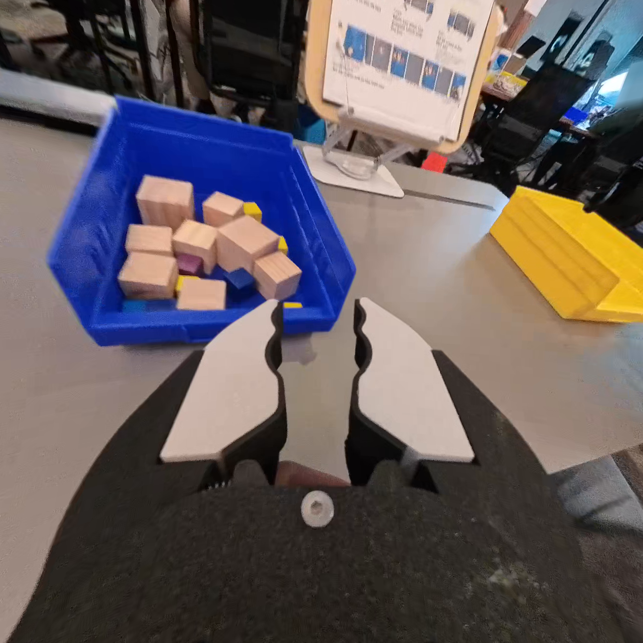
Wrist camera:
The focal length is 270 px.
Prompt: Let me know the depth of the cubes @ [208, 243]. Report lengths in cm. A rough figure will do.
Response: 29 cm

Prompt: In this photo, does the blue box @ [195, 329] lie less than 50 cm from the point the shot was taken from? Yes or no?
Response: yes

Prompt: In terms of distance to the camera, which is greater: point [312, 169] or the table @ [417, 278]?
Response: point [312, 169]

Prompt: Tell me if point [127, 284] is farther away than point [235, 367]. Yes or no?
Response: yes

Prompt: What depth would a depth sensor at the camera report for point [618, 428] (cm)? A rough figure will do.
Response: 35 cm

